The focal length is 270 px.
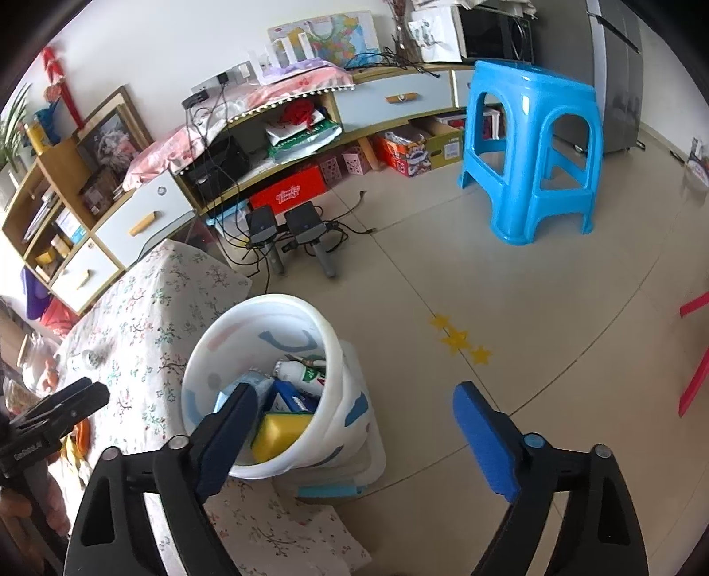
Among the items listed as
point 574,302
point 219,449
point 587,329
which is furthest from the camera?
point 574,302

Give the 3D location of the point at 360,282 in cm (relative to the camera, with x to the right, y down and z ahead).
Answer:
(1.1, -7.2, 67.7)

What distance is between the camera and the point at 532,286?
553 mm

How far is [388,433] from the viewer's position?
1.515 ft

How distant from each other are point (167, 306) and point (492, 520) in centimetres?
62.5

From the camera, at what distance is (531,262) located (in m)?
0.588

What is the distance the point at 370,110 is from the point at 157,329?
88.0cm

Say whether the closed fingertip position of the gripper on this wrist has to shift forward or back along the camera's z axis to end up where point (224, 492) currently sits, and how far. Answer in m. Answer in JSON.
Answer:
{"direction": "forward", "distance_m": 0.080}

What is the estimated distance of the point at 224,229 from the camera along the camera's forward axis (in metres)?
0.837

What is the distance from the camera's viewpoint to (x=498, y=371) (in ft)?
1.553

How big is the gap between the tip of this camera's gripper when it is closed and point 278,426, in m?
0.148

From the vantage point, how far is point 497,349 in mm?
497

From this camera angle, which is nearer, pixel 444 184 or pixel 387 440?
pixel 387 440

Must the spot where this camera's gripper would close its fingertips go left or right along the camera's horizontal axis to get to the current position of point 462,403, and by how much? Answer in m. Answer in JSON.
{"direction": "right", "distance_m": 0.041}

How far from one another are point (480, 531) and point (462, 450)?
0.164m

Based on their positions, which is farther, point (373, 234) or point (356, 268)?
point (373, 234)

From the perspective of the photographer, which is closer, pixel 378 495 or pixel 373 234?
pixel 378 495

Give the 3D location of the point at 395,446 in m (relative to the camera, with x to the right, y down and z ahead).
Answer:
(0.070, 0.242, 0.447)

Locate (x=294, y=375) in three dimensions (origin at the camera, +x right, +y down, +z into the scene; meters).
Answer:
(-0.078, 0.080, 0.330)

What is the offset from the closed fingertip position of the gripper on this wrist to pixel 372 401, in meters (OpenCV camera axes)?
(0.031, 0.135, 0.376)

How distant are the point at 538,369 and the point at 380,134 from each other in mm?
917

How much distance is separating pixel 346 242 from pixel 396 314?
293mm

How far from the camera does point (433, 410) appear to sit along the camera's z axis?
18.39 inches

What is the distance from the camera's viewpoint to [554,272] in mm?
555

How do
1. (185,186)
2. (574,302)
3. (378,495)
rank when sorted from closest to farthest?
(378,495) < (574,302) < (185,186)

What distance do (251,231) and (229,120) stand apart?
1.187 ft

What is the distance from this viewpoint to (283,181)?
871 millimetres
